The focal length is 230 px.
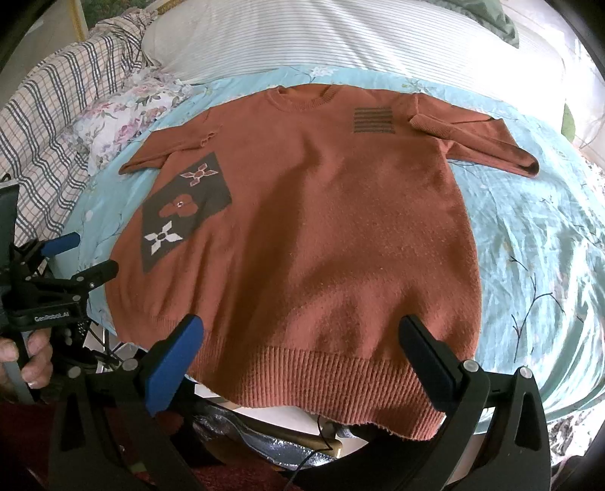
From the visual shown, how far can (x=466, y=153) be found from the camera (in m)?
0.258

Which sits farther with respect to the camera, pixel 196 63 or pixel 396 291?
pixel 196 63

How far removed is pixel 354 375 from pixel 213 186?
27.6 centimetres

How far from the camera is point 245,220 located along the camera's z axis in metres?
0.240

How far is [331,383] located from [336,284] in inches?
2.89

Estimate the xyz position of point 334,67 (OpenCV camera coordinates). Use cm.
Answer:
(9.4, -49.1, 48.3)

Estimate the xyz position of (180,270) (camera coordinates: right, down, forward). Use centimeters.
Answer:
(-12.5, 2.3, 21.8)

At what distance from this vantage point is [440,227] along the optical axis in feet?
0.644

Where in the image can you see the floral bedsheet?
(529, 227)

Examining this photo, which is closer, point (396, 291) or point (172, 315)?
point (396, 291)

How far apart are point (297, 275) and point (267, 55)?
0.648 metres

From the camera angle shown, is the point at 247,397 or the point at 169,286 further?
the point at 169,286

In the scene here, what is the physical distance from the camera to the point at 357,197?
0.239m

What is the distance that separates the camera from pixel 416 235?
0.643 ft

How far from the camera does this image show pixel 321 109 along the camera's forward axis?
0.397 m

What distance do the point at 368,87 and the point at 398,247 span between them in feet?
1.547

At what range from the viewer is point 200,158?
34.2 cm

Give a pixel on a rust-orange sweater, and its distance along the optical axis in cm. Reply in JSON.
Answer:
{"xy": [321, 227], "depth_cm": 21.2}

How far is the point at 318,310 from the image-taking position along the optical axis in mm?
162
